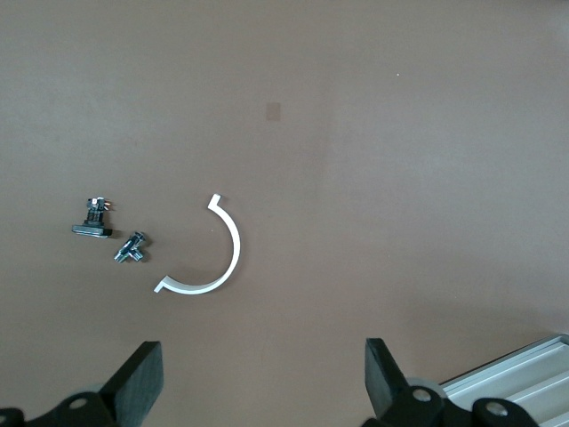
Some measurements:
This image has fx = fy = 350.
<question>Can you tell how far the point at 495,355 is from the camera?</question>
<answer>About 61.3 cm</answer>
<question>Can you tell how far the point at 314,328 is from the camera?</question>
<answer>About 60.7 cm</answer>
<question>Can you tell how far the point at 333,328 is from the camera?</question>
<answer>About 60.7 cm</answer>
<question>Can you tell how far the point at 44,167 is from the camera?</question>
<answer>About 57.4 cm</answer>
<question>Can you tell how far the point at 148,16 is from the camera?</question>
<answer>About 55.0 cm</answer>
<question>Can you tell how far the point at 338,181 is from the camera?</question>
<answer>About 58.0 cm</answer>
